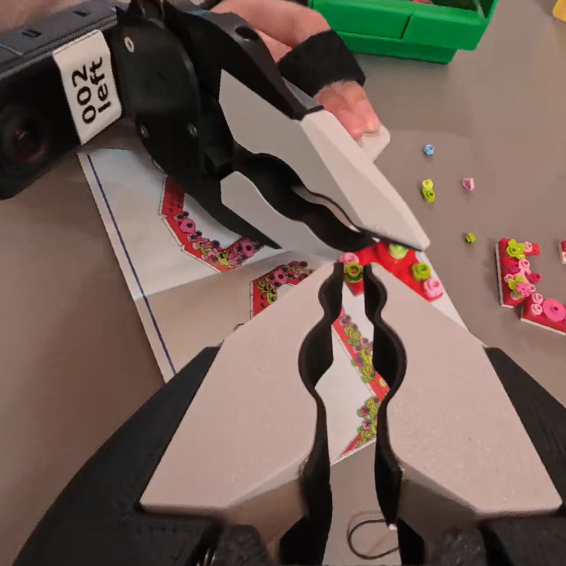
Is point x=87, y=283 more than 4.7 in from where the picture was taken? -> Yes
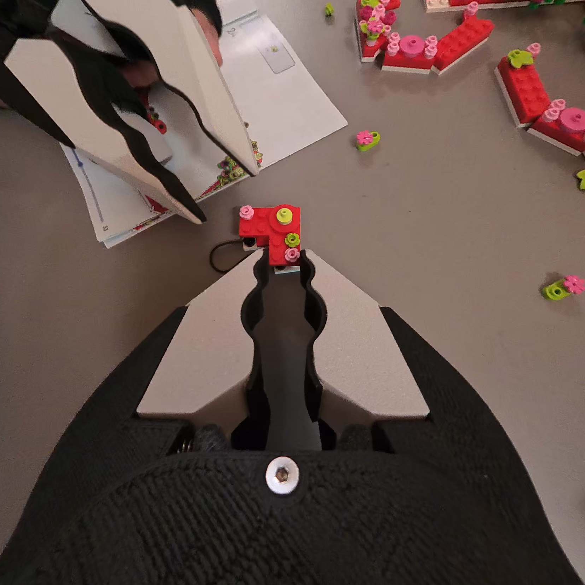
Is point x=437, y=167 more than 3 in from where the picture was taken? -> Yes
